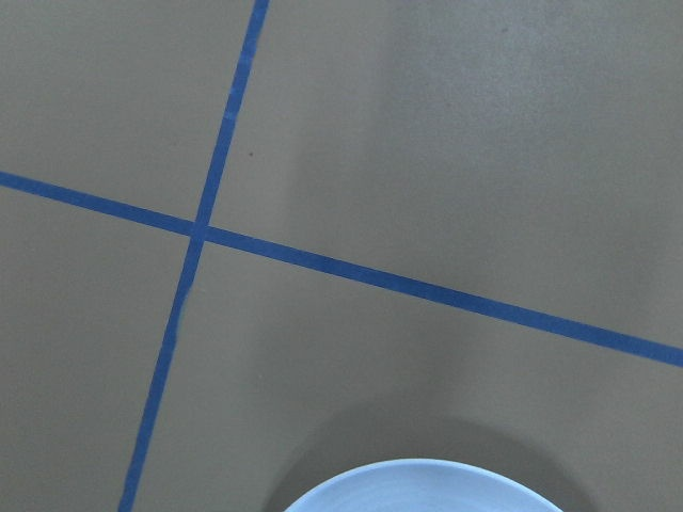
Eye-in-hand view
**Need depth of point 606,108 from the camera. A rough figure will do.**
Its depth is about 288 millimetres.

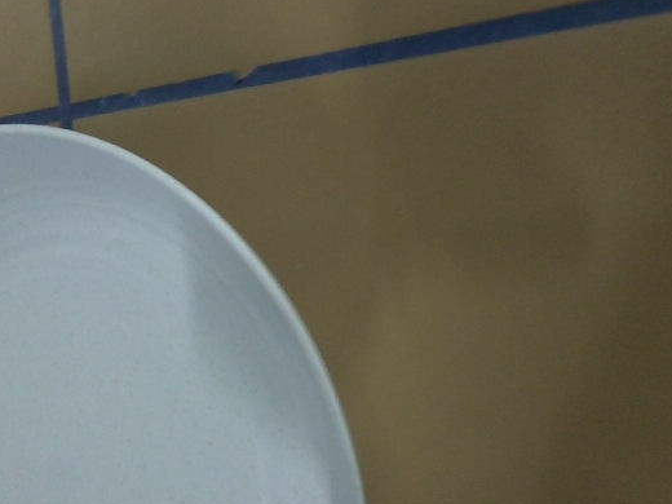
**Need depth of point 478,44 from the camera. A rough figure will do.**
Its depth is about 255 millimetres.

